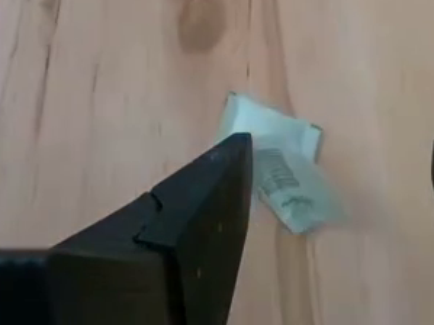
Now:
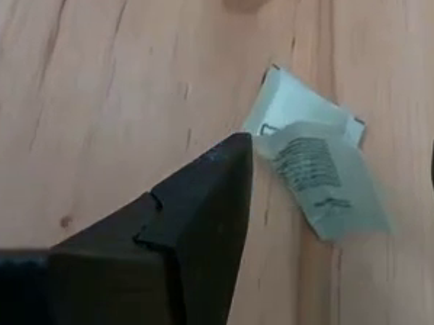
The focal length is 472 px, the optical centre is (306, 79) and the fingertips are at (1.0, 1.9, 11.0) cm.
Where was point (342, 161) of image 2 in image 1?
[301, 164]
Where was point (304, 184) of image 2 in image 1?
[269, 189]
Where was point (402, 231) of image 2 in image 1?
[364, 219]
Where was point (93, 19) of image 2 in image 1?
[72, 82]
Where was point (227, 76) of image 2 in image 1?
[193, 108]
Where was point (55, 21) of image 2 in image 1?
[41, 90]
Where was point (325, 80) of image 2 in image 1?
[280, 97]
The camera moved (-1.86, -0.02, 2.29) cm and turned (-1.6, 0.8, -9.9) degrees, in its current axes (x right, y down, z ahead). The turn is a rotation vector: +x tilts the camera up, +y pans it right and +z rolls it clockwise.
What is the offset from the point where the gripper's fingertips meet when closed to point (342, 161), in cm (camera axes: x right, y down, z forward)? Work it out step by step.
In image 1: (301, 164)
Lens distortion: small
Corrected for the turn = (301, 164) rotated by (1.6, -0.8, 9.9) degrees = (281, 148)
Parallax in x = 281 - 342 = -61 px
Pixels from centre = 281 - 306 = -25 px
Depth = (focal length * move right - pixels from centre * move ahead) / parallax = (472 * (-1.86) - (-25) * 2.29) / (-61) = (-877.92 - (-57.25)) / (-61) = -820.67 / (-61) = 13.5 cm
Right of the camera = (x - centre x) * depth / focal length = (342 - 306) * 13.5 / 472 = 1.0 cm
Down from the camera = (y - centre y) * depth / focal length = (161 - 79) * 13.5 / 472 = 2.3 cm
Offset = (right, down, depth) - fingertips = (1.0, 2.3, 13.5) - (1.0, 1.9, 11.0) = (0.0, 0.4, 2.5) cm
Would the fingertips close on that exact spot? no
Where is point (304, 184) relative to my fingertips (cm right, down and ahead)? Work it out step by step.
In image 1: (269, 189)
Lens distortion: small
Corrected for the turn = (269, 189) rotated by (1.6, -0.8, 9.9) degrees = (245, 167)
Parallax in x = 245 - 304 = -59 px
Pixels from centre = 245 - 306 = -61 px
Depth = (focal length * move right - pixels from centre * move ahead) / parallax = (472 * (-1.86) - (-61) * 2.29) / (-59) = (-877.92 - (-139.69)) / (-59) = -738.23 / (-59) = 12.5 cm
Right of the camera = (x - centre x) * depth / focal length = (304 - 306) * 12.5 / 472 = -0.1 cm
Down from the camera = (y - centre y) * depth / focal length = (184 - 79) * 12.5 / 472 = 2.8 cm
Offset = (right, down, depth) - fingertips = (-0.1, 2.8, 12.5) - (1.0, 1.9, 11.0) = (-1.1, 0.9, 1.5) cm
Would the fingertips close on that exact spot? maybe
